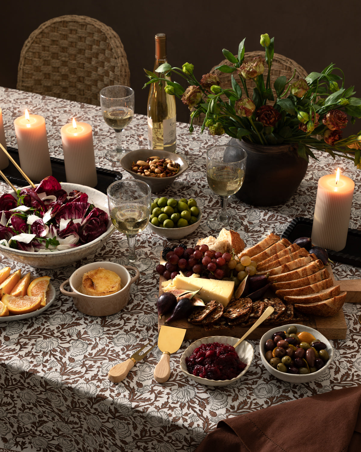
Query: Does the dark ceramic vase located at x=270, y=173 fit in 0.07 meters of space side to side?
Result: no
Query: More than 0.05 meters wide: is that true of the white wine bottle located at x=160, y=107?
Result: yes
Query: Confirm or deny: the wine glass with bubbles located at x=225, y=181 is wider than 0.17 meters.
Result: no
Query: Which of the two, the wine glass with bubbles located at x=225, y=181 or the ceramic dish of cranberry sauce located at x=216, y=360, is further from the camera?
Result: the wine glass with bubbles
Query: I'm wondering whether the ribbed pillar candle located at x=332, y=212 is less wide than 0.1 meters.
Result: yes
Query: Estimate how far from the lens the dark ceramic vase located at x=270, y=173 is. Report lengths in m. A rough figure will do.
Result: about 1.5 meters
